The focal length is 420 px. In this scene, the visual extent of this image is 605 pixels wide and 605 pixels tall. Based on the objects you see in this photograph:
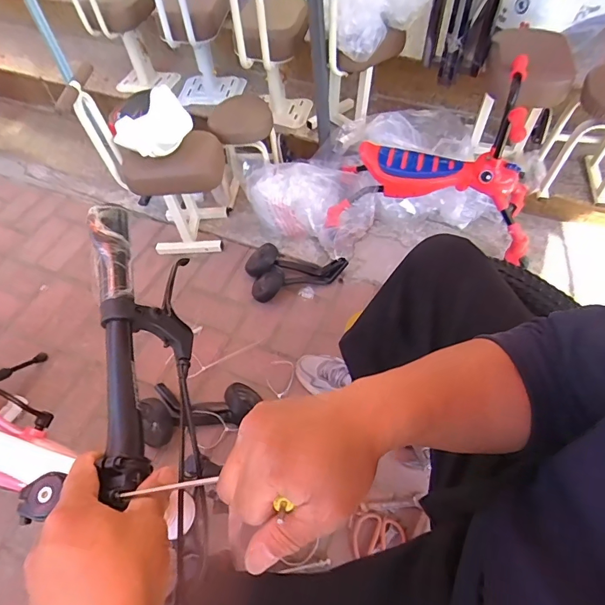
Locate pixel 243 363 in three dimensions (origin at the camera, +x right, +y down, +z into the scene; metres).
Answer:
(-0.146, 0.151, 1.037)

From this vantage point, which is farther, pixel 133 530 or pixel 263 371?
pixel 263 371

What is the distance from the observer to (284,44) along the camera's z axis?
1221 mm

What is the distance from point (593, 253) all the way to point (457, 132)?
1.774 ft

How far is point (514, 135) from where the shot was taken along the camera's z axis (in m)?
0.84

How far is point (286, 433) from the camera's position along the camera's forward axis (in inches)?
10.41

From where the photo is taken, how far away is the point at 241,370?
103.3 centimetres

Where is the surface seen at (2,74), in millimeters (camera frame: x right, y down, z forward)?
(-1136, -861, 1619)

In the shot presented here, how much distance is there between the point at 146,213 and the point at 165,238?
187mm

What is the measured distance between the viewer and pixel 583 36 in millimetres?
1345

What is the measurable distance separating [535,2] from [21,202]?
68.03 inches

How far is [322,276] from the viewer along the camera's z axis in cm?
119.0

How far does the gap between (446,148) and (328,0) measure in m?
0.51

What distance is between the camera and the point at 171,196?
1.12 metres

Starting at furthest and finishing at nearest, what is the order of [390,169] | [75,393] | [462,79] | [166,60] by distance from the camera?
[166,60], [462,79], [390,169], [75,393]

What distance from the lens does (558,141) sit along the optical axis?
48.77 inches

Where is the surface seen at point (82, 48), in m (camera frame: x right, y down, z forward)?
(-0.834, -0.963, 1.622)

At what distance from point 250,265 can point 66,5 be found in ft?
4.00

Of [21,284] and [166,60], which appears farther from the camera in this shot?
[166,60]

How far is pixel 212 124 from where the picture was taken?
1.23 m

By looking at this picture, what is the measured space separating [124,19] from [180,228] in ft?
2.28

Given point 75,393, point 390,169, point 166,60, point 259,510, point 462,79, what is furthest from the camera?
point 166,60
